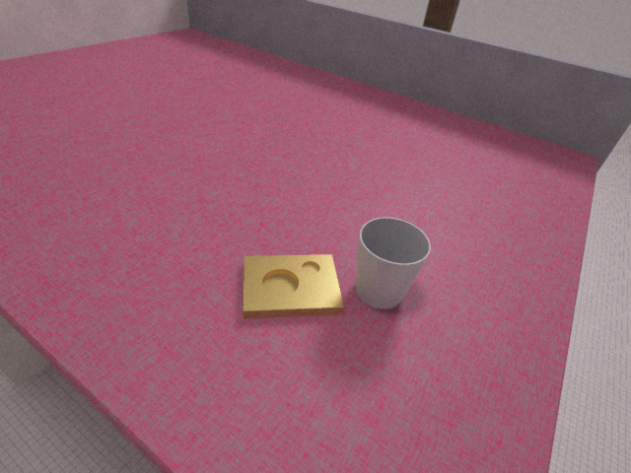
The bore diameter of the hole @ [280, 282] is 36 mm.
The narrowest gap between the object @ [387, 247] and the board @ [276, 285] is 18 mm.
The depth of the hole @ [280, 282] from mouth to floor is 7 mm.
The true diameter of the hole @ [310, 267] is 19 mm.
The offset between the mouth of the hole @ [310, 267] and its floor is 4 mm.
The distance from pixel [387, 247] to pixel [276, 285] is 121 mm.
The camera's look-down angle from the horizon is 41°.
